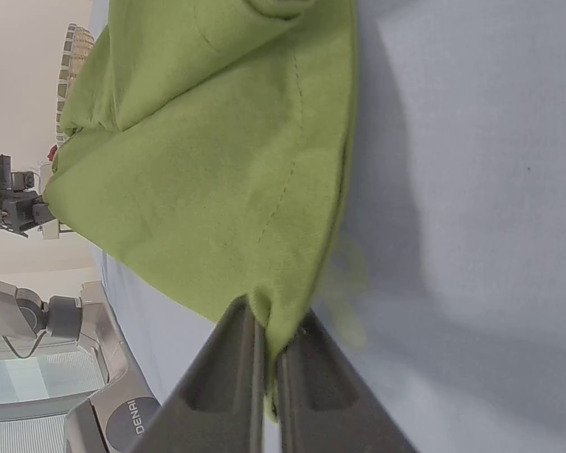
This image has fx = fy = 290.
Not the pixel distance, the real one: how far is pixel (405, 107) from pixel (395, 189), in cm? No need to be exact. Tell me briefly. Roughly 2 cm in a straight line.
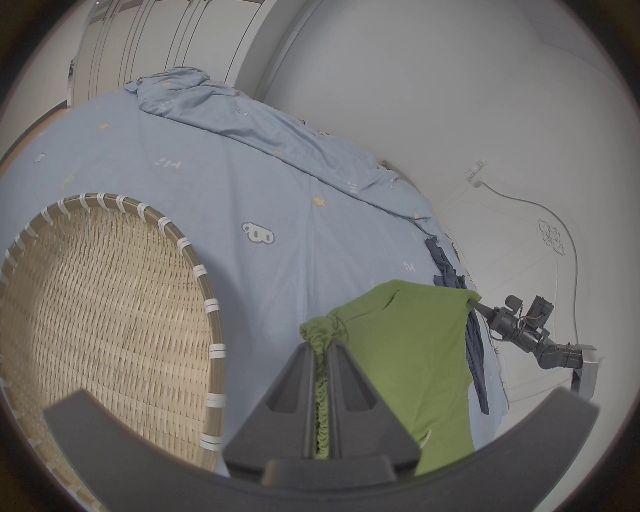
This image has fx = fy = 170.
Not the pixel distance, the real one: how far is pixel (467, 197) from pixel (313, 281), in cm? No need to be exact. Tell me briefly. Roughly 129 cm in a straight line.
